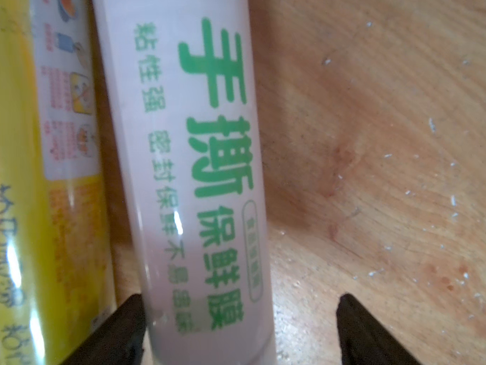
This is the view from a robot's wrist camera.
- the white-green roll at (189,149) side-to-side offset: 1.3 cm to the left
